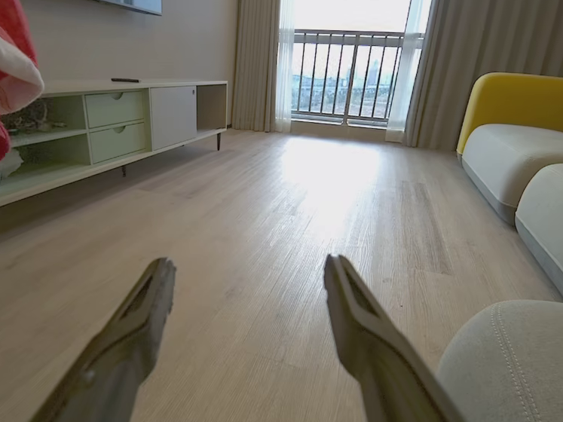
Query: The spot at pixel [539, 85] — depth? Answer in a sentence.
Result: Measured from the camera, the spot at pixel [539, 85] is 7.7 feet away.
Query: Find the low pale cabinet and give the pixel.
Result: [119, 125]
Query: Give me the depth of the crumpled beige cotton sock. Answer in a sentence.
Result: This photo doesn't show any crumpled beige cotton sock.
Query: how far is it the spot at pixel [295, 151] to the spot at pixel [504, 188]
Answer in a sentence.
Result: The spot at pixel [295, 151] and the spot at pixel [504, 188] are 5.0 feet apart.
